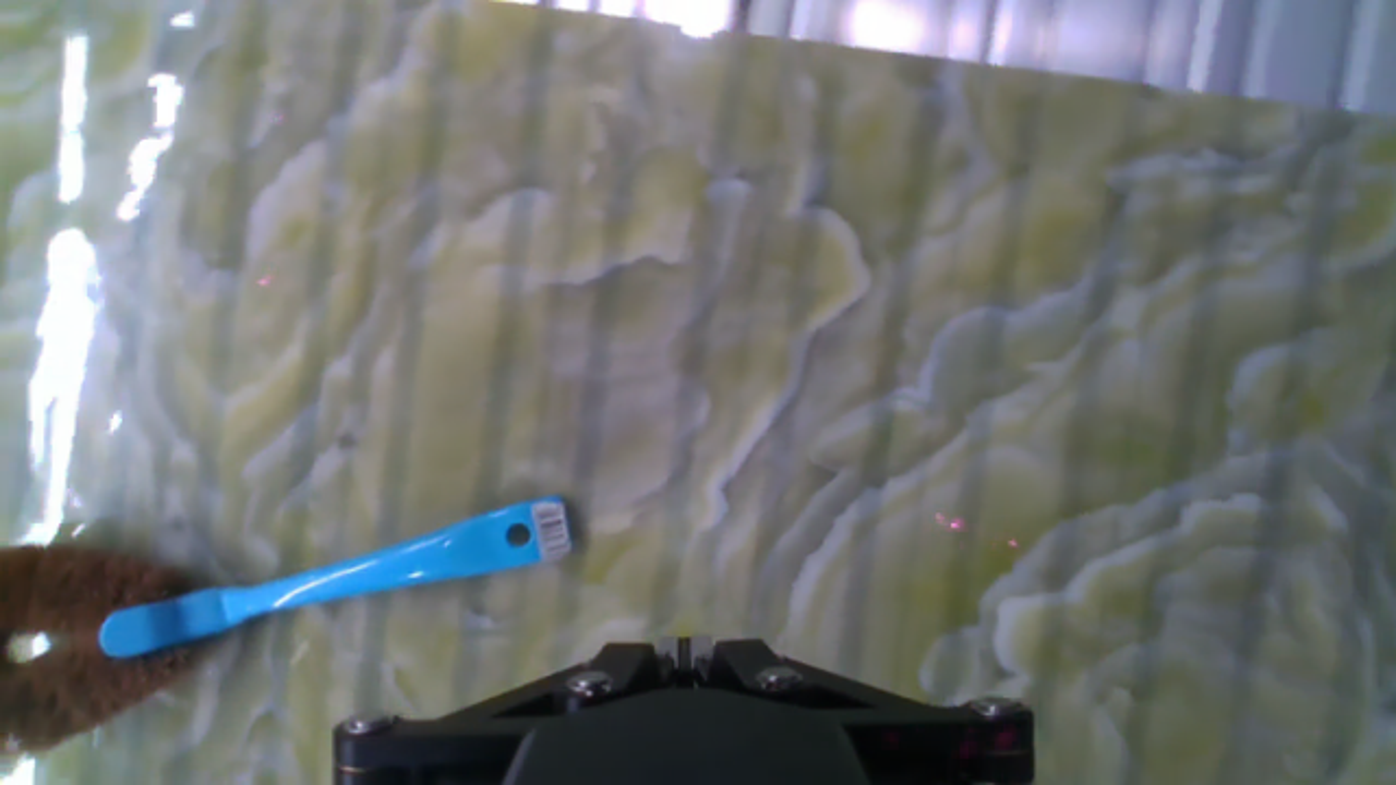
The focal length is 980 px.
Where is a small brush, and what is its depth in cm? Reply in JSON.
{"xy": [515, 537], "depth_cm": 40.9}
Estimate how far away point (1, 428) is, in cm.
42.5
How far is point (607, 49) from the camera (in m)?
0.40
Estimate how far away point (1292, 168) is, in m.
0.39
